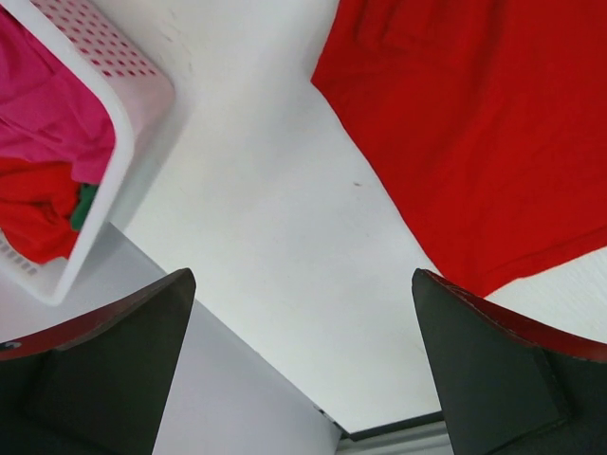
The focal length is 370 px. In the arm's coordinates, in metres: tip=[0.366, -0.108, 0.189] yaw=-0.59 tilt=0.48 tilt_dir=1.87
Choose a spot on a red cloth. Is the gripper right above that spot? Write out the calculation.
Red cloth: at (39, 193)
Spot straight below the gripper: (390, 137)
Gap right in the picture ≈ -0.319 m
Gap up in the picture ≈ -0.072 m
Picture right, in the arm's axes = (cos(yaw), sin(yaw)) = (cos(-0.59), sin(-0.59)) = (0.831, -0.556)
Picture up, in the arm's axes = (-sin(yaw), cos(yaw)) = (0.556, 0.831)
Move = gap right × picture right + gap up × picture up = -0.319 × (0.831, -0.556) + (-0.072) × (0.556, 0.831) = (-0.305, 0.118) m
Goal = tip + move = (0.366, -0.108) + (-0.305, 0.118) = (0.061, 0.010) m
Distance to move = √((-0.305)² + 0.118²) = 0.327 m
Lined up (within 0.02 m)? 0.327 ≥ 0.02, so no
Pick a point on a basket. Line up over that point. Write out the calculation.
Basket: at (136, 94)
Spot straight below the gripper: (390, 137)
Gap right in the picture ≈ -0.178 m
Gap up in the picture ≈ 0.031 m
Picture right, in the arm's axes = (cos(yaw), sin(yaw)) = (cos(-0.59), sin(-0.59)) = (0.831, -0.556)
Picture up, in the arm's axes = (-sin(yaw), cos(yaw)) = (0.556, 0.831)
Move = gap right × picture right + gap up × picture up = -0.178 × (0.831, -0.556) + 0.031 × (0.556, 0.831) = (-0.131, 0.125) m
Goal = tip + move = (0.366, -0.108) + (-0.131, 0.125) = (0.235, 0.017) m
Distance to move = √((-0.131)² + 0.125²) = 0.181 m
Lined up to begin with (within 0.02 m)? 0.181 ≥ 0.02, so no
